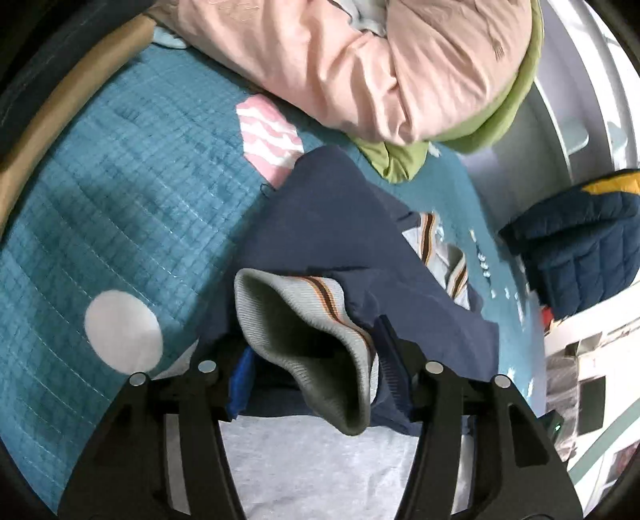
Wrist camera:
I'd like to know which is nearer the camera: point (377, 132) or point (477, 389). Point (477, 389), it seems.
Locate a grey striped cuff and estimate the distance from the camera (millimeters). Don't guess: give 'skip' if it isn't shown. (304, 332), 101 millimeters
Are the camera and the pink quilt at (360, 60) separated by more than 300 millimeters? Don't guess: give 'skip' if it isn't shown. no
